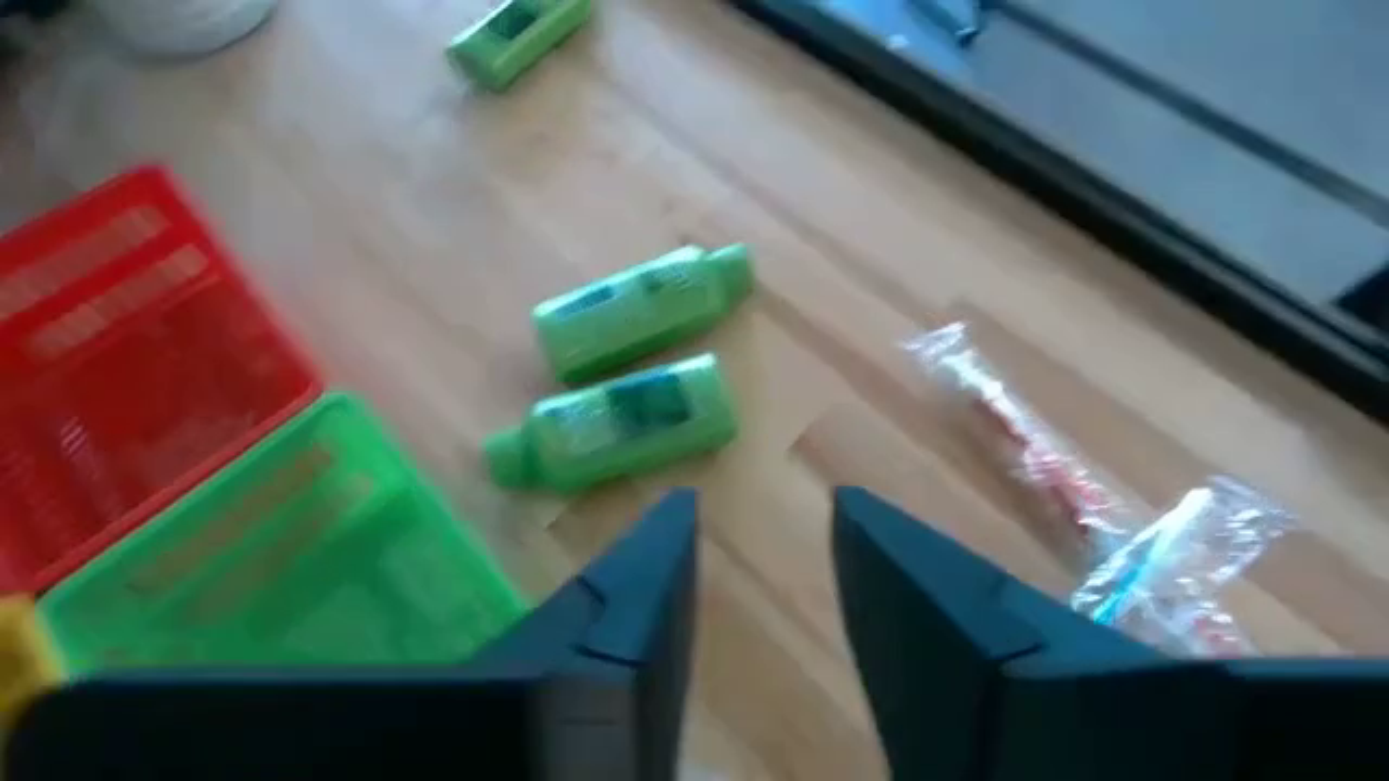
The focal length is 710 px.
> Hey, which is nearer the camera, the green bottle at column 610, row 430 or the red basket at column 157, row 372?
The green bottle.
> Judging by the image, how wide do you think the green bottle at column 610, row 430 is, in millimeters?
Approximately 36 mm.
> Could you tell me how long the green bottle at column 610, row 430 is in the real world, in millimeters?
Approximately 97 mm.
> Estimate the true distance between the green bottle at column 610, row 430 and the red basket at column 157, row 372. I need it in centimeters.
Approximately 21.6 cm.
